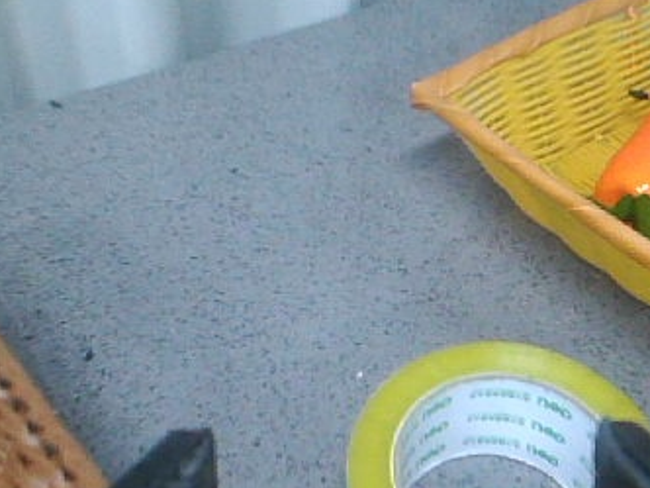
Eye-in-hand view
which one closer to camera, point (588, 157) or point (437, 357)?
point (437, 357)
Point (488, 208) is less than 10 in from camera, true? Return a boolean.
False
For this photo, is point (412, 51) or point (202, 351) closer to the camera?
point (202, 351)
